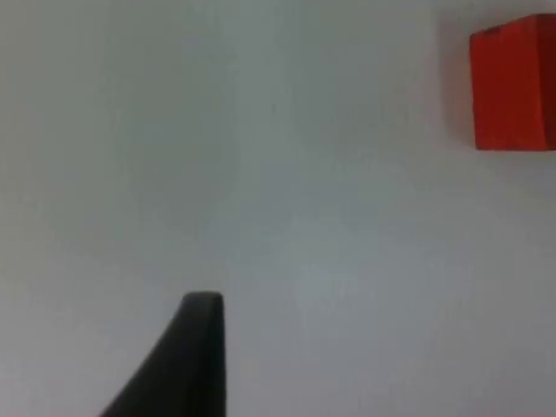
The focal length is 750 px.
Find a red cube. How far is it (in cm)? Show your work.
Location: (551, 75)
Opposite edges: (550, 15), (554, 150)
Apparent size = sqrt((554 - 550)^2 + (150 - 15)^2) = 135 px
Real size ≈ 4.9 cm
Distance = focal length * real size / apparent size = 750 * 4.9 / 135 = 27.2 cm
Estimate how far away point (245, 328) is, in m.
0.300
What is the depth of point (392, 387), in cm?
31.1
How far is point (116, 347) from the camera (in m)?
0.291
